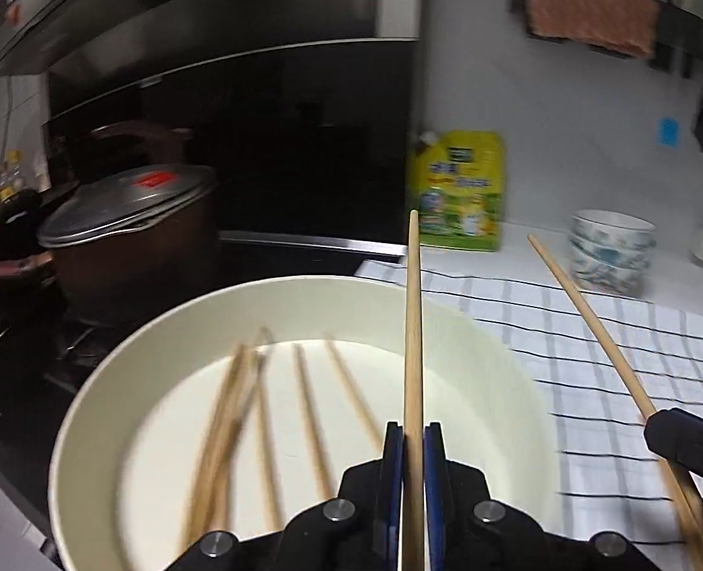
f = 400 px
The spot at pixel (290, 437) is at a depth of 0.25 m.
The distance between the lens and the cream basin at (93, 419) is 0.21 m.
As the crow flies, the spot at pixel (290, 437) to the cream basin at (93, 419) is 0.14 m.
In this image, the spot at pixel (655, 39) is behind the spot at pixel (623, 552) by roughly 0.27 m.
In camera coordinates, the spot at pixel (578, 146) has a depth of 0.47 m.
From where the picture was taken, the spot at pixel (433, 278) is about 0.46 m away.
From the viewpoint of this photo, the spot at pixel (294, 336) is 0.33 m away.
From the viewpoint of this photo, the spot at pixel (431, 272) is 0.47 m away.
